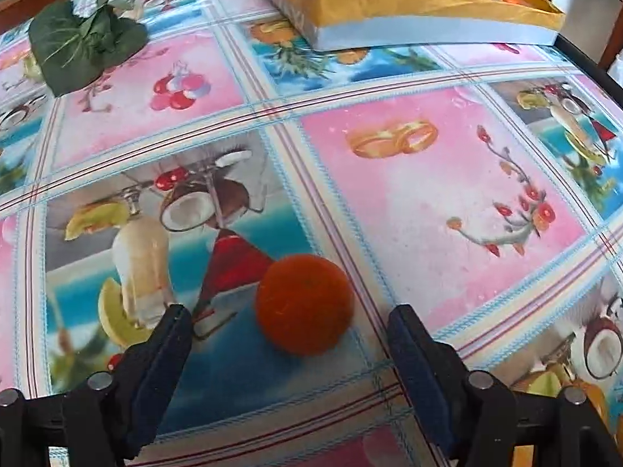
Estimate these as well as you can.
> 0.64in: is the orange located at x=306, y=300 wider than that? (Y/N)
Y.
